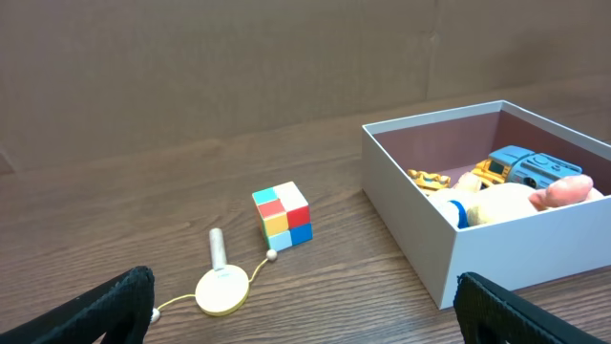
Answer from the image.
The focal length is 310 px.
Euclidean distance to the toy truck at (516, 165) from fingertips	308 millimetres
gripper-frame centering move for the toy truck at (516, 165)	right: 214 millimetres, down: 58 millimetres
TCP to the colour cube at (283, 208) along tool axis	200 millimetres
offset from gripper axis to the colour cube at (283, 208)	left: 24 millimetres, down: 101 millimetres
